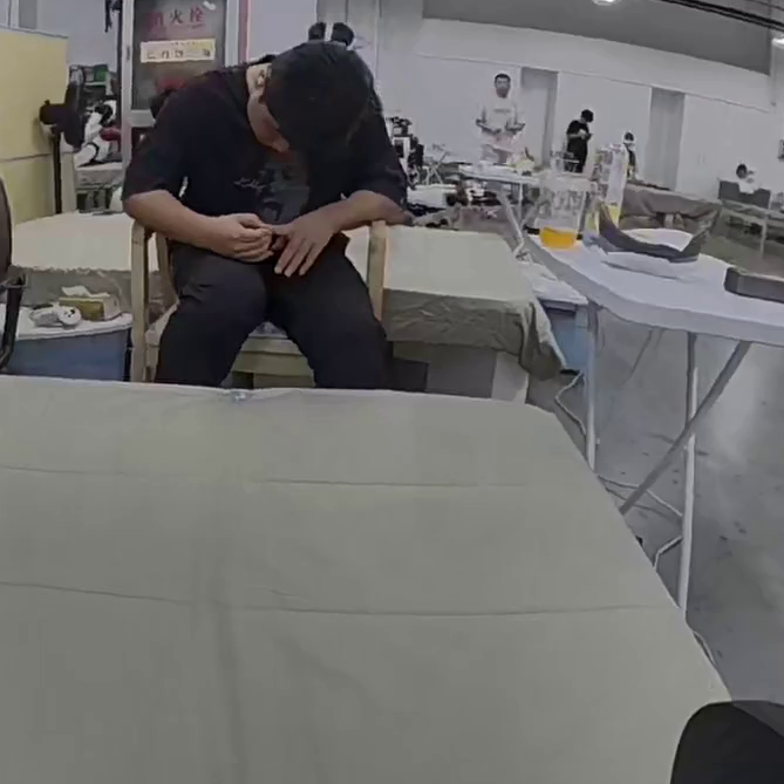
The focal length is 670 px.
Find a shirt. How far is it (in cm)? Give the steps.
Position in the image: (202, 154)
Endpoints: (153, 124), (405, 188)
Span in the image = √((405 - 153)² + (188 - 124)²) = 260 px
Physical span ≈ 57.0 cm
Distance from the camera = focal length · physical span / span in the image = 670 · 57.0 / 260 = 146.9 cm
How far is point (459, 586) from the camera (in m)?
0.60
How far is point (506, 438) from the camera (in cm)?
88.2
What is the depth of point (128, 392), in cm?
98.8
